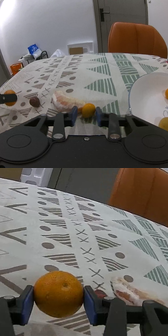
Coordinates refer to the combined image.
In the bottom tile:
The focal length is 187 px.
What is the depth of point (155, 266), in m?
0.301
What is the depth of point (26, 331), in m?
0.156
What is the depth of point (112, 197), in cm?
61.0
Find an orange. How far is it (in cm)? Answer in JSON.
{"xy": [58, 294], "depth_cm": 12.4}
